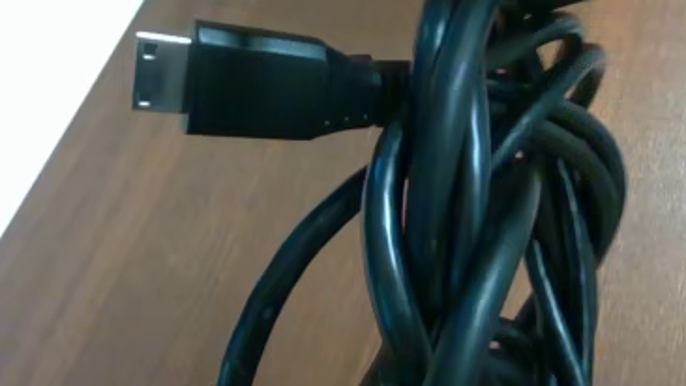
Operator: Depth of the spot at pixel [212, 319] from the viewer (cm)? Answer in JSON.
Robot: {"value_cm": 49.6}
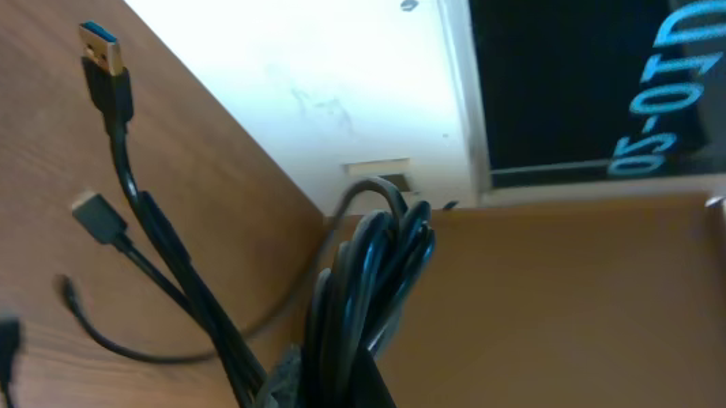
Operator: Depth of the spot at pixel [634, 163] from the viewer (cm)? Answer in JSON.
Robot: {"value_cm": 88.3}
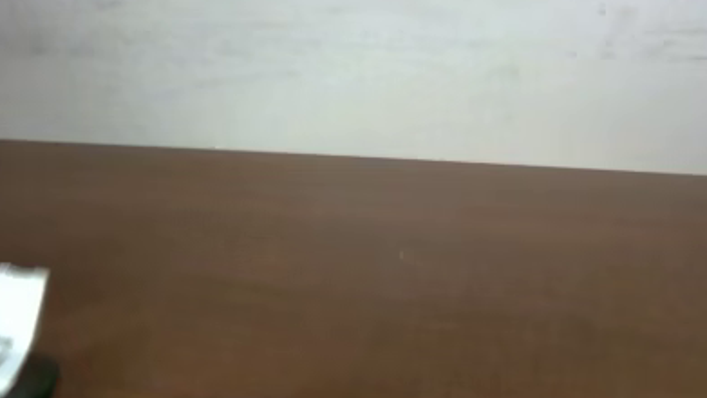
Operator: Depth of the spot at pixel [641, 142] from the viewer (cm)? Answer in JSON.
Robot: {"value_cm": 56.2}
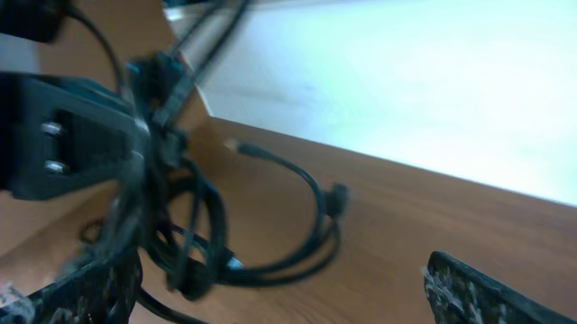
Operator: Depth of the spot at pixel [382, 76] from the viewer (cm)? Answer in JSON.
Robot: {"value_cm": 59.4}
